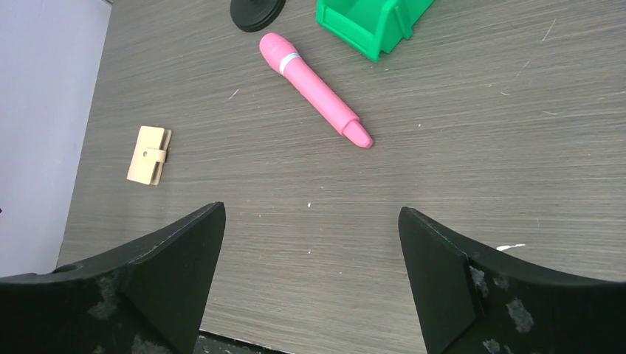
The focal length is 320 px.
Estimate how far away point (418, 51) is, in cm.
40.3
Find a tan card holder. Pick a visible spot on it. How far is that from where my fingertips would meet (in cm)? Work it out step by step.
Where the fingertips would meet: pixel (308, 214), depth ≈ 14.9 cm
Tan card holder: pixel (153, 139), depth ≈ 57.0 cm
Ahead = object depth − fingertip depth = 57.0 − 14.9 = 42.1 cm
Right of the fingertips ≈ -28.7 cm
Down from the fingertips ≈ -8.6 cm
Straight-line distance = √(ahead² + right² + down²) = √(42.1² + (-28.7)² + (-8.6)²) = 51.7 cm
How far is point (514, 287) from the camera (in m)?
0.064
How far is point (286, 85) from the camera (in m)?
0.484
